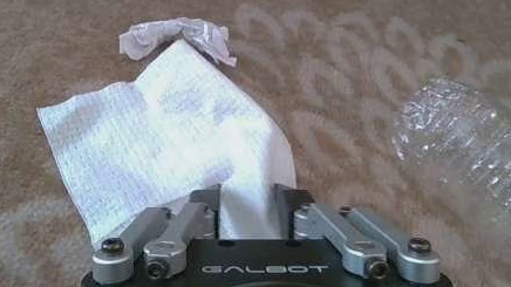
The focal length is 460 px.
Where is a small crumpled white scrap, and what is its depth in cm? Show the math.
Position in the image: (174, 32)
Edges: (120, 36), (227, 43)
Apparent size = √((227 − 120)² + (43 − 36)²) = 107 px
True size ≈ 7.3 cm
Depth = focal length × true size ÷ apparent size = 460 × 7.3 ÷ 107 = 31.4 cm
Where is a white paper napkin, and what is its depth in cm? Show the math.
Position in the image: (156, 139)
Edges: (77, 209), (271, 118)
Apparent size = √((271 − 77)² + (209 − 118)²) = 214 px
True size ≈ 11.4 cm
Depth = focal length × true size ÷ apparent size = 460 × 11.4 ÷ 214 = 24.5 cm
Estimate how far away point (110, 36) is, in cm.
32.7
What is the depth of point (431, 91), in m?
0.337
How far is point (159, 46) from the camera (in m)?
0.321
